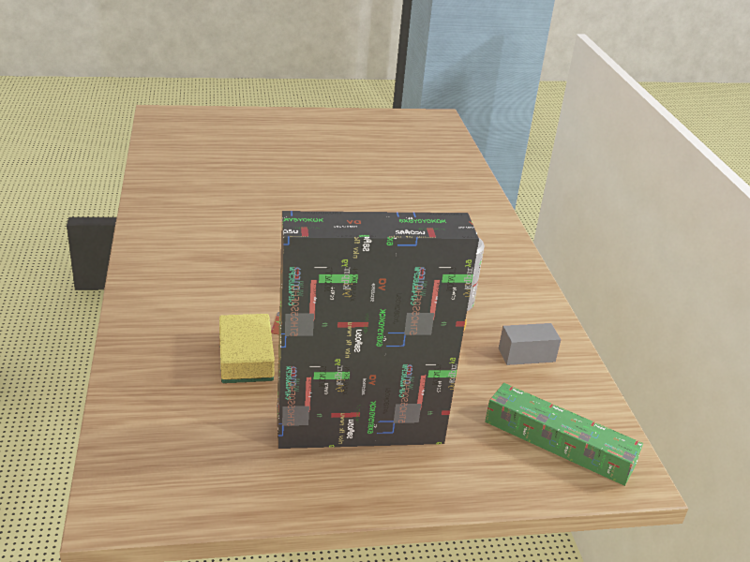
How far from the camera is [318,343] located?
38.62 inches

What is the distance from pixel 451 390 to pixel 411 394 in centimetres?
4.8

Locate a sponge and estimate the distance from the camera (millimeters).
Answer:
[246,348], 1162 millimeters

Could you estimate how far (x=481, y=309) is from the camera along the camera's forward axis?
1346 mm

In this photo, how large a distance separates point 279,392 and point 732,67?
4451mm

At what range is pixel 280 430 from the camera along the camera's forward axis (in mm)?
1047

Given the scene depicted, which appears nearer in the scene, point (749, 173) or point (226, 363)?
point (226, 363)

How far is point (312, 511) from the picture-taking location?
0.986 meters

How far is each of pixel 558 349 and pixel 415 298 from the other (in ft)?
1.171

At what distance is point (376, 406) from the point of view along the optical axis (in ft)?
3.424

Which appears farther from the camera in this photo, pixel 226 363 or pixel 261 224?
pixel 261 224

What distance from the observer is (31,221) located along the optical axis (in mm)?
3021

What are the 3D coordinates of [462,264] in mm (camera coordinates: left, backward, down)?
(-94, -945, -18)

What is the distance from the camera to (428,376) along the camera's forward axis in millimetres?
1027

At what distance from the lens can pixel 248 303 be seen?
1.310 meters

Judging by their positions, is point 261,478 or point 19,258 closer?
point 261,478

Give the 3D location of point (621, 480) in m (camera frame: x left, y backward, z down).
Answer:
(-0.295, -1.056, 0.239)

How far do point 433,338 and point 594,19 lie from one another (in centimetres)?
386.9

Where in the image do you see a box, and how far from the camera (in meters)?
(563, 433), 1.072 meters
